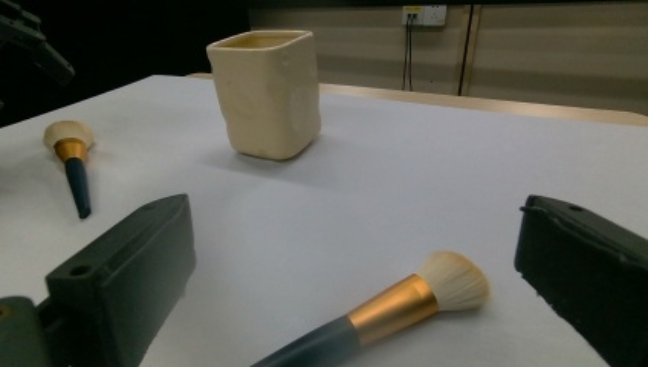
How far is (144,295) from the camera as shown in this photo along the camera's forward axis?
6.6 centimetres

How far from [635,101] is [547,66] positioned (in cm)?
31.3

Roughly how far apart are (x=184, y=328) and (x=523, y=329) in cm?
18.1

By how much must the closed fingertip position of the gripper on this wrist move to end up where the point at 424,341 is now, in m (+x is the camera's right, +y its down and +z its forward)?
(0.042, 0.074, 0.055)

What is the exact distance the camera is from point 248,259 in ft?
0.74

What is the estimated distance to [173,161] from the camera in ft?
1.15

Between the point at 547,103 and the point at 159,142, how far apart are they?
1.46 metres

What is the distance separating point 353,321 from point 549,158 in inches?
9.90

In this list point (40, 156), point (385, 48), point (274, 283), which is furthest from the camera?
point (385, 48)

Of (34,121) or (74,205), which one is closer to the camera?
(74,205)

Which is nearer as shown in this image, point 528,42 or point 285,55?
point 285,55

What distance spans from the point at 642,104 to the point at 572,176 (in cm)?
133.7

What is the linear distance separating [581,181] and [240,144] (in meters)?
0.30

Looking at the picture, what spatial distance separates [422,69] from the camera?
4.809 ft

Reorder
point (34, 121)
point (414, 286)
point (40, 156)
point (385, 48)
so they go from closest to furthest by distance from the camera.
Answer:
point (414, 286) < point (40, 156) < point (34, 121) < point (385, 48)

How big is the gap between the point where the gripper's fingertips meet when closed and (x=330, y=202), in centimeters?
15.9

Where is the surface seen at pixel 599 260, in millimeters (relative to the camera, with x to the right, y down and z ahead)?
(55, 16, 66)

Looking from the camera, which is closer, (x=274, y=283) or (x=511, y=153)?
(x=274, y=283)

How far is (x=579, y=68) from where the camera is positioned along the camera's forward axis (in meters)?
1.21

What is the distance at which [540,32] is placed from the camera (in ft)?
3.99

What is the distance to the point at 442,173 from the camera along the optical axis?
0.29 metres

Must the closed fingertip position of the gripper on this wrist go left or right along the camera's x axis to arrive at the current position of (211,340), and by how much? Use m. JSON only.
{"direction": "left", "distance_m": 0.069}

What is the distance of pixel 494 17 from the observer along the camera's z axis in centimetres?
125.9

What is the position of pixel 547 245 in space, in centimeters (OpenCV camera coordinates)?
(5.3, 1.5, 7.9)

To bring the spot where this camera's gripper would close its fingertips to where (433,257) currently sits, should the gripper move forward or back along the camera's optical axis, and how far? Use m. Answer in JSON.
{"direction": "forward", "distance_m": 0.076}

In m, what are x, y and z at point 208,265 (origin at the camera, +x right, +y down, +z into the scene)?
(-0.077, 0.056, 0.223)

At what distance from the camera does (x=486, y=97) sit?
1.42m
